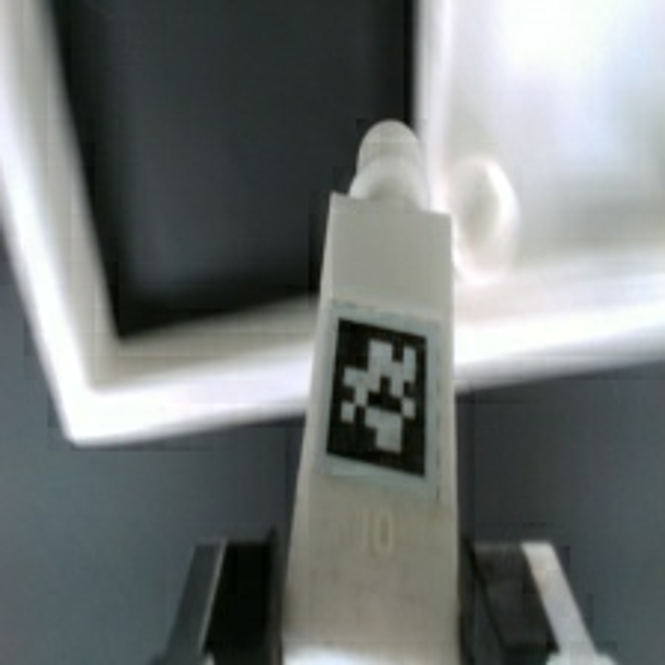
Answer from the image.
> When you look at this picture and think about how far things are from the camera, which would you say is nearer, the surface at (331, 310) or the surface at (46, 544)? Tell me briefly.
The surface at (331, 310) is closer.
> Say the depth of the surface at (141, 556). (in cm) Tell me briefly.
About 32.6 centimetres from the camera.
> For this photo, is the surface at (627, 633) or the surface at (99, 399) closer to the camera? Tell me briefly.
Looks like the surface at (99, 399).
> How far is the surface at (627, 633) from the surface at (46, 544)? (in cm) Tell me briefly.
Best guess: 40.2 centimetres.
